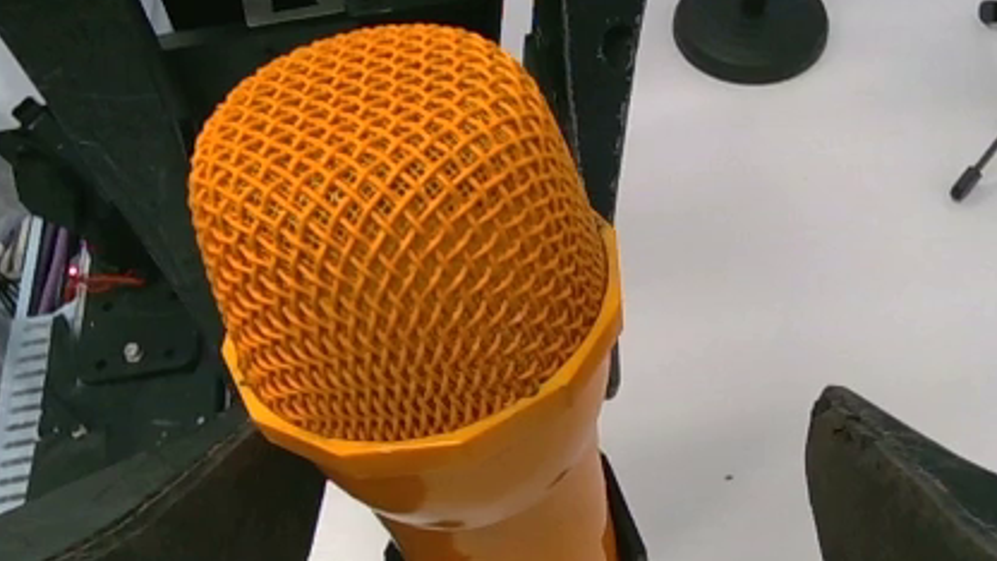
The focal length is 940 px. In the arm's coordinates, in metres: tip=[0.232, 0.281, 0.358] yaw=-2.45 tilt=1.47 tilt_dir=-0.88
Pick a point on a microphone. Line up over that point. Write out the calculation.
Microphone: pixel (411, 252)
Where the gripper would land: (563, 399)
Error right in the picture ≈ -0.013 m
Error up in the picture ≈ -0.014 m (measured parallel to the ground, though from here the point appears above the landing spot)
Picture right, in the arm's axes = (cos(yaw), sin(yaw)) = (cos(-2.45), sin(-2.45)) = (-0.770, -0.638)
Picture up, in the arm's axes = (-sin(yaw), cos(yaw)) = (0.638, -0.770)
Move = error right × picture right + error up × picture up = -0.013 × (-0.770, -0.638) + (-0.014) × (0.638, -0.770) = (0.001, 0.019) m
Target = tip + move = (0.232, 0.281) + (0.001, 0.019) = (0.233, 0.300) m
Distance to move = √(0.001² + 0.019²) = 0.019 m
Lined up before the move (within 0.02 m)? 0.019 < 0.02, so yes
